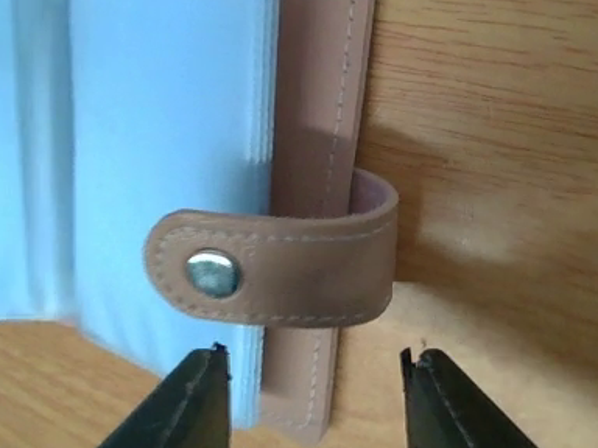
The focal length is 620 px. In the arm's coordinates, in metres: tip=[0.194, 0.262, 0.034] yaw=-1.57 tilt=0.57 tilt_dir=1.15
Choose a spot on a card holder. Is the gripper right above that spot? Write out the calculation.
Card holder: pixel (315, 262)
Where the gripper would land: (387, 314)
Gap right in the image ≈ -0.001 m
Gap up in the image ≈ 0.020 m
Image right, in the arm's axes = (cos(yaw), sin(yaw)) = (cos(-1.57), sin(-1.57)) = (0.001, -1.000)
Image up, in the arm's axes = (-sin(yaw), cos(yaw)) = (1.000, 0.001)
Move = gap right × image right + gap up × image up = -0.001 × (0.001, -1.000) + 0.020 × (1.000, 0.001) = (0.020, 0.001) m
Target = tip + move = (0.194, 0.262) + (0.020, 0.001) = (0.214, 0.263) m
Length of the move = √(0.020² + 0.001²) = 0.02002 m
Lined up (within 0.02 m)? 0.02002 ≥ 0.02, so no
